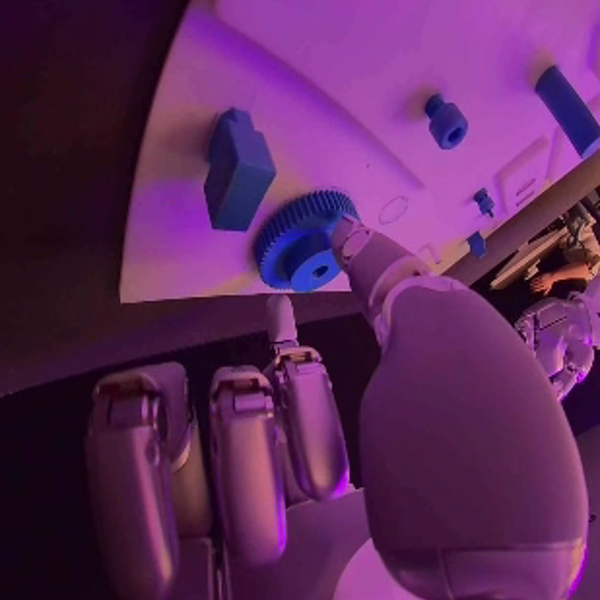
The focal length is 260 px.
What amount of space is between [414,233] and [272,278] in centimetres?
13.4

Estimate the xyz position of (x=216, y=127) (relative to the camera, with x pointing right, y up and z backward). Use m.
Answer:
(-0.028, 0.045, -0.080)

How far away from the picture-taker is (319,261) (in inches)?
5.30

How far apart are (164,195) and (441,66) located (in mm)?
107

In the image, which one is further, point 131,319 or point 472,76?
point 131,319

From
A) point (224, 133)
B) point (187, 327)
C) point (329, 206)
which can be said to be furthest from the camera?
point (187, 327)

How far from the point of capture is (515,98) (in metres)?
0.090

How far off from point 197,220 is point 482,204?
0.217 m

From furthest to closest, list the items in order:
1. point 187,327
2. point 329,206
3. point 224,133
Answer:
point 187,327, point 329,206, point 224,133

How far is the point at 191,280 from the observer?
142 mm

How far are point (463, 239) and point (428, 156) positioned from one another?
20.6cm

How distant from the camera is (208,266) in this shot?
140mm

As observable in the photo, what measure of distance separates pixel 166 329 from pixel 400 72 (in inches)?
7.29

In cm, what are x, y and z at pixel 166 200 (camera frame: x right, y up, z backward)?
(-5.2, 3.1, -9.5)

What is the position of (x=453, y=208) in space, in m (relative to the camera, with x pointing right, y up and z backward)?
(0.129, 0.067, -0.197)

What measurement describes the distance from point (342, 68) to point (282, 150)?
3.7 cm

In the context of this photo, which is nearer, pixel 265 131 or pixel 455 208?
pixel 265 131

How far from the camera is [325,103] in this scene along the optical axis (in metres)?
0.087

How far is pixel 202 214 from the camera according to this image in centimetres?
10.9

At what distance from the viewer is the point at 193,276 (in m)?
0.140

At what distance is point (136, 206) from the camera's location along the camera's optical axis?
0.090 meters

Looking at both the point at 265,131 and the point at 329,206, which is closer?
the point at 265,131

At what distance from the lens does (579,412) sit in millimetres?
1511
